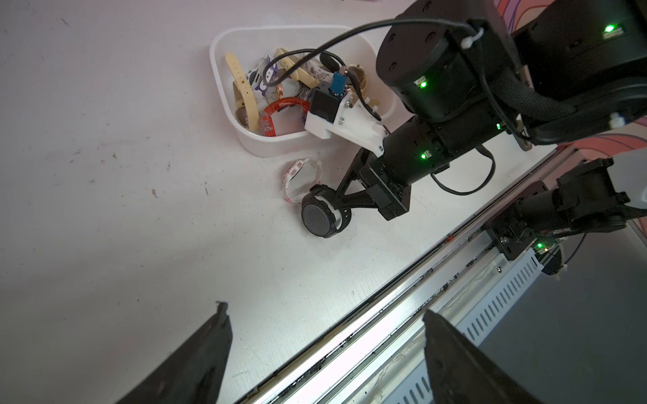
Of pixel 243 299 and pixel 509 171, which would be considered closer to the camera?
pixel 243 299

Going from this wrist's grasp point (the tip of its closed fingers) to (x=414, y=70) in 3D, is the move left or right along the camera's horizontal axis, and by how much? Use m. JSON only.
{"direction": "right", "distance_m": 0.059}

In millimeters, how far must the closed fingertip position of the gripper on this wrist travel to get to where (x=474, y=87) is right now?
174

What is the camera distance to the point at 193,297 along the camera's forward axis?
0.249m

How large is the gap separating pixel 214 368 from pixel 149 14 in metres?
0.462

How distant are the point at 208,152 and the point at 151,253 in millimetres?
131

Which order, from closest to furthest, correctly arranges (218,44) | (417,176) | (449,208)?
(417,176) < (218,44) < (449,208)

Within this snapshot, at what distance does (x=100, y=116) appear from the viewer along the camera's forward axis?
277mm

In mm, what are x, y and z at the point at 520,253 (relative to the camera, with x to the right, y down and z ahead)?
(336, 89, 387)

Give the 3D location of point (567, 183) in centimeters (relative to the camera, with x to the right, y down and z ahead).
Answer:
(36.0, -2.1, 33.3)

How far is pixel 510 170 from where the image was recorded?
458 millimetres

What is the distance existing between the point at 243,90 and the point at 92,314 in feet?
0.894

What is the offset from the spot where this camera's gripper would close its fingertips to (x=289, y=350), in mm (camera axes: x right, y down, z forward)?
(-39, 113, 165)

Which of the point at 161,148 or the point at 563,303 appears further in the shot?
the point at 563,303

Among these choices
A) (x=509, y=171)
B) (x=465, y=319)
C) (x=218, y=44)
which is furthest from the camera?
(x=509, y=171)

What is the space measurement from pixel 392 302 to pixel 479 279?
0.157 metres

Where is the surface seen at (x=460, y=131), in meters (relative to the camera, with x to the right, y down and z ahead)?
(0.113, -0.052, 0.188)

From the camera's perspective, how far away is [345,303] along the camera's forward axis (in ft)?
0.959

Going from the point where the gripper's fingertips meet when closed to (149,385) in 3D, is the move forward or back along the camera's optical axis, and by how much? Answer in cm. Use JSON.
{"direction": "back", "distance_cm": 3.5}

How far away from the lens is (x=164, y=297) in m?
0.242

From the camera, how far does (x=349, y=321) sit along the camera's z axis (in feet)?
0.946

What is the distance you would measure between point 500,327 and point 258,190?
404 mm

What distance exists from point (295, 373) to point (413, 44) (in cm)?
31.3

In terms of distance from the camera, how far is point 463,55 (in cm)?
14.4

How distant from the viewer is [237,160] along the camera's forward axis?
308 mm

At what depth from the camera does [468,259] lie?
365mm

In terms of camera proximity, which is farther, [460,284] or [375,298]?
[460,284]
